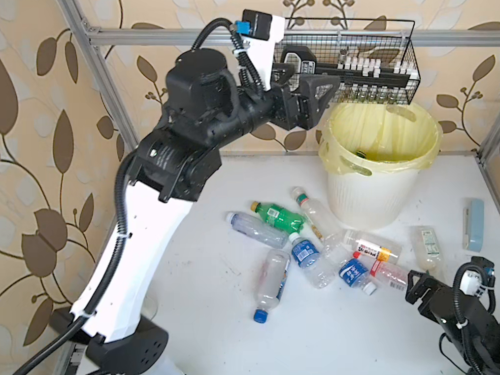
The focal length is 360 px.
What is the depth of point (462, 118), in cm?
114.7
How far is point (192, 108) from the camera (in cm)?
39.2
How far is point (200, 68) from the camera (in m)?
0.382
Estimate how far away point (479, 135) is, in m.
1.198
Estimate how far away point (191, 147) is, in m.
0.413
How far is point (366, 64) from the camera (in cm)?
82.6
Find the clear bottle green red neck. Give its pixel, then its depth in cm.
(316, 217), 102.6 cm
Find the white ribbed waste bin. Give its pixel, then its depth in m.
(371, 202), 0.929 m
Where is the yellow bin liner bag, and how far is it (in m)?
(366, 139), 1.060 m
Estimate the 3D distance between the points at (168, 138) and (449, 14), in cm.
81.1
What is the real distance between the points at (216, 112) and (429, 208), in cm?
84.6
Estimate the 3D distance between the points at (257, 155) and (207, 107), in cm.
80.4
